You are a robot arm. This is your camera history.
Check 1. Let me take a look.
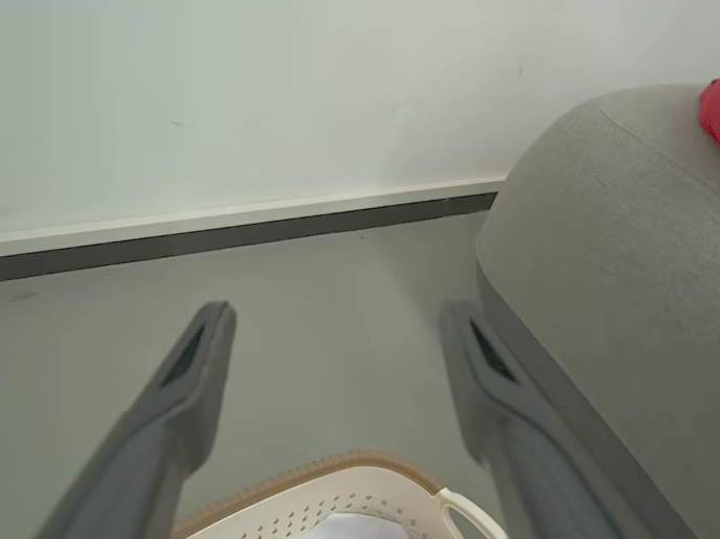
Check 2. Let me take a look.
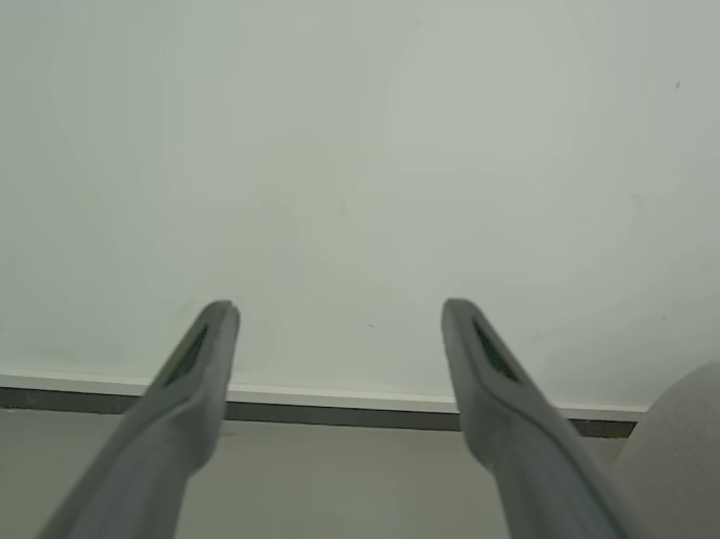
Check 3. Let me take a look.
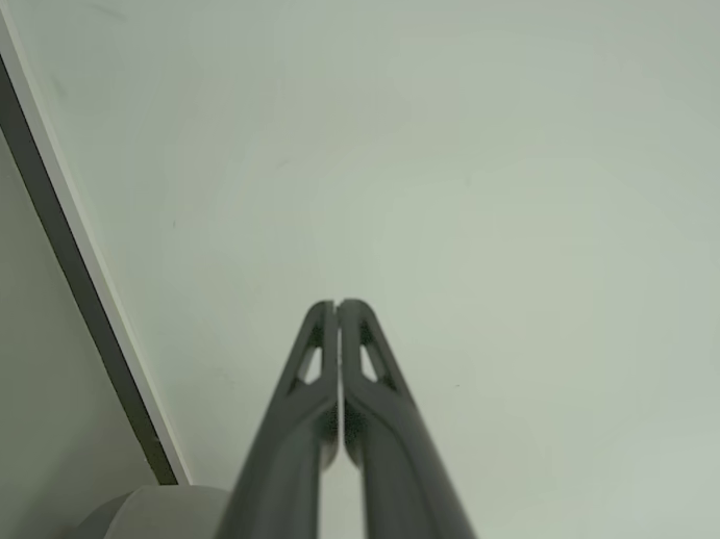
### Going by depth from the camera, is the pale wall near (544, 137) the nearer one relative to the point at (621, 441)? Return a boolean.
True

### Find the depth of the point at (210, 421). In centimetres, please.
90.7 centimetres

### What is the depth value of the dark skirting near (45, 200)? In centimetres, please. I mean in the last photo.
69.3 centimetres

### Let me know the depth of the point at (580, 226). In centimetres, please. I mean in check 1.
49.9 centimetres

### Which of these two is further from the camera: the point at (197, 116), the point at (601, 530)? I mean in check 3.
The point at (601, 530)

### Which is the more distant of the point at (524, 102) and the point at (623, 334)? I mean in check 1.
The point at (524, 102)

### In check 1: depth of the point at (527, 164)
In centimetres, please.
56.3 centimetres

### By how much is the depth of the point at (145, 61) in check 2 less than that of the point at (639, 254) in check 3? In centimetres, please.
16.5 centimetres

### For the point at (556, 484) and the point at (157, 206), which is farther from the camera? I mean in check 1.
The point at (157, 206)

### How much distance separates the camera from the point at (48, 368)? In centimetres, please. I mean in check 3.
70.6 centimetres

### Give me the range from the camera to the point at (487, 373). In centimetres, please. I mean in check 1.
8.5 centimetres

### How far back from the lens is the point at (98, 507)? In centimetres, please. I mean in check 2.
6.4 centimetres

